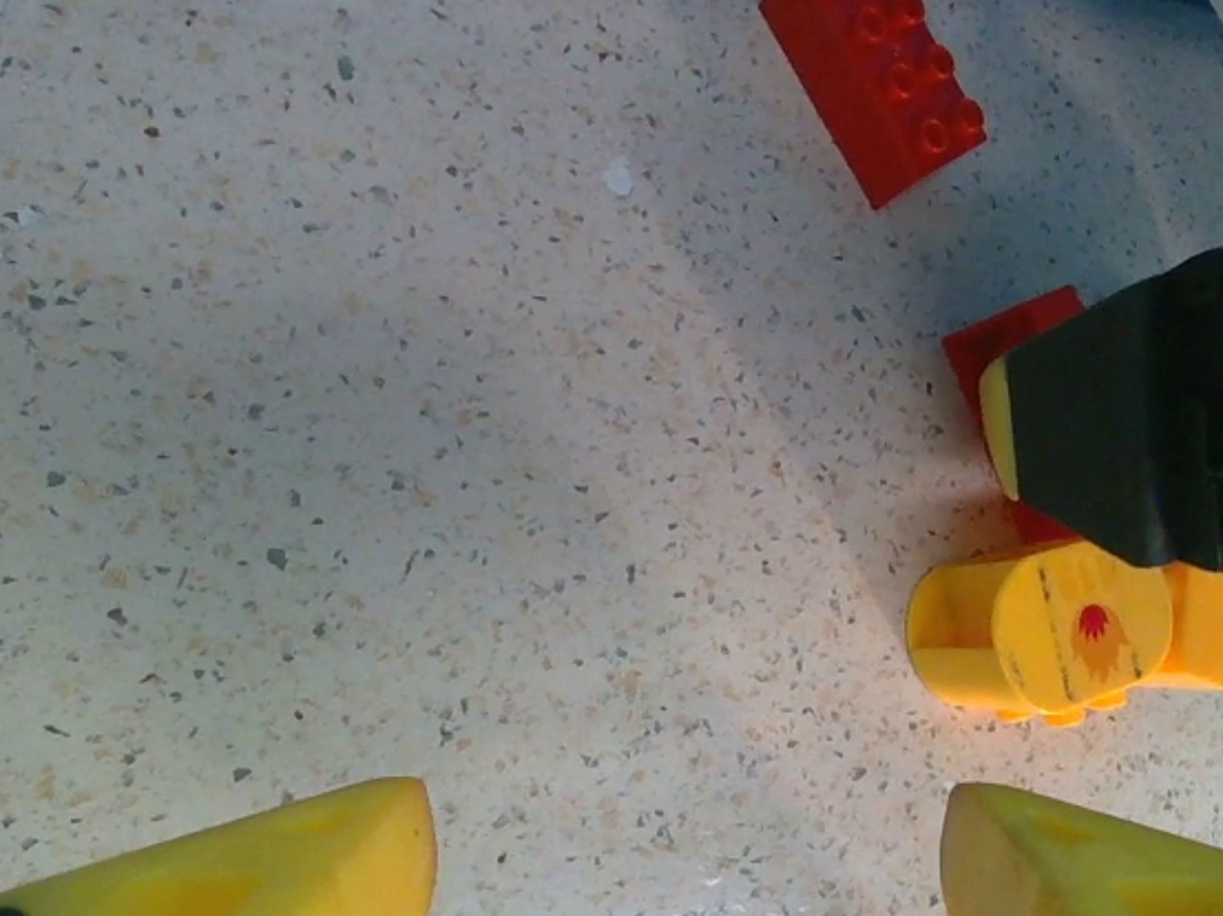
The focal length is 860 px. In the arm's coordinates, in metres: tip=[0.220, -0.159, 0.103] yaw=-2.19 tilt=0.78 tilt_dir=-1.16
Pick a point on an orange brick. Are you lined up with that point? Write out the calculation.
Orange brick: at (1069, 633)
Where the gripper would land if lowered vertically: (480, 752)
Gap right in the image ≈ 0.133 m
Gap up in the image ≈ 0.026 m
Image right, in the arm's axes = (cos(yaw), sin(yaw)) = (cos(-2.19), sin(-2.19)) = (-0.580, -0.814)
Image up, in the arm's axes = (-sin(yaw), cos(yaw)) = (0.814, -0.580)
Move = gap right × image right + gap up × image up = 0.133 × (-0.580, -0.814) + 0.026 × (0.814, -0.580) = (-0.056, -0.123) m
Target = tip + move = (0.220, -0.159) + (-0.056, -0.123) = (0.164, -0.282) m
Distance to move = √((-0.056)² + (-0.123)²) = 0.135 m
Lined up (within 0.02 m)? 0.135 ≥ 0.02, so no
